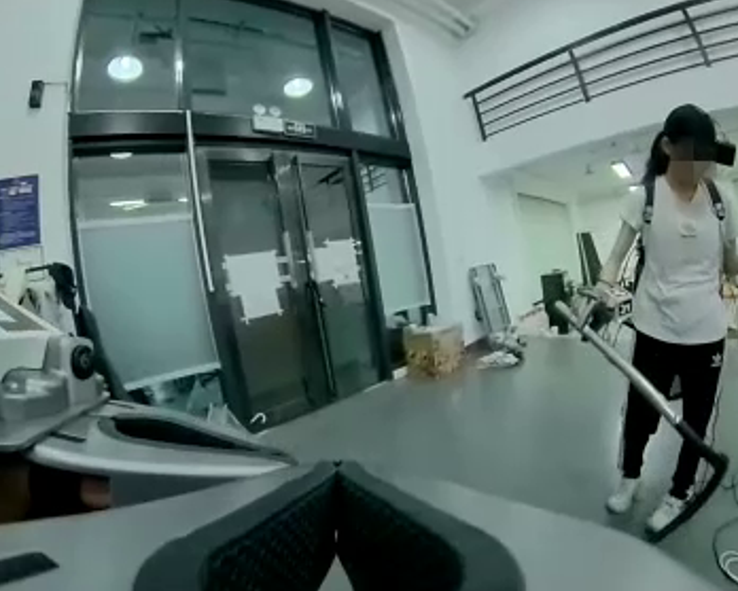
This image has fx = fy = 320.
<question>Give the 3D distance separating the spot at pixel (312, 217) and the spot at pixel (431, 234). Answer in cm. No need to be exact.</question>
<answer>153 cm</answer>
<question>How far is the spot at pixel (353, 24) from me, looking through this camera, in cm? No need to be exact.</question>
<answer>349 cm</answer>
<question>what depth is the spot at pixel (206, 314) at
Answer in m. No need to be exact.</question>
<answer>2.31 m</answer>
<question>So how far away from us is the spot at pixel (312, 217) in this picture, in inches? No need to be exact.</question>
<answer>115 in</answer>
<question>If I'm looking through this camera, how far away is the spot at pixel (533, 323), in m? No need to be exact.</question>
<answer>4.70 m</answer>
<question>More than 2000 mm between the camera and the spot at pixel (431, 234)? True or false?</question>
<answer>True</answer>
